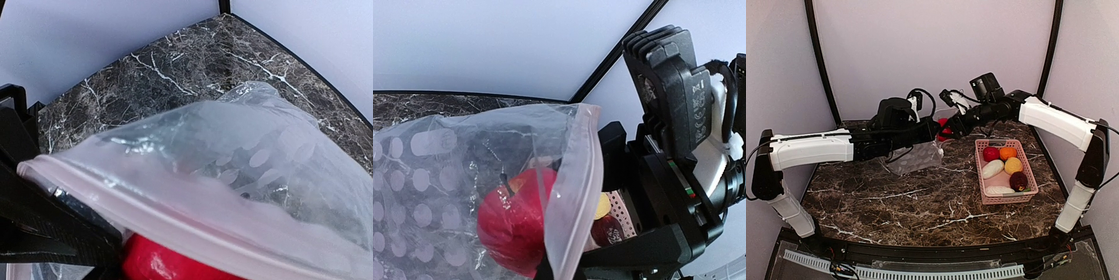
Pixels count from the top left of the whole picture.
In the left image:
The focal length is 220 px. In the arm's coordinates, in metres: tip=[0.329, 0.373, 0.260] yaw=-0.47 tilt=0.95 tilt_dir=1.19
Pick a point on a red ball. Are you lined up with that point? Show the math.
Red ball: pixel (183, 277)
Going straight down, the gripper lands at: (196, 260)
Offset right in the picture ≈ 0.000 m
Offset up in the picture ≈ -0.005 m
Picture right, in the arm's axes = (cos(yaw), sin(yaw)) = (cos(-0.47), sin(-0.47)) = (0.892, -0.453)
Picture up, in the arm's axes = (-sin(yaw), cos(yaw)) = (0.453, 0.892)
Move = offset right × picture right + offset up × picture up = 0.000 × (0.892, -0.453) + (-0.005) × (0.453, 0.892) = (-0.002, -0.004) m
New position = tip + move = (0.329, 0.373) + (-0.002, -0.004) = (0.327, 0.369) m
Length of the move = √((-0.002)² + (-0.004)²) = 0.004 m
Lined up (within 0.02 m)? 0.004 < 0.02, so yes
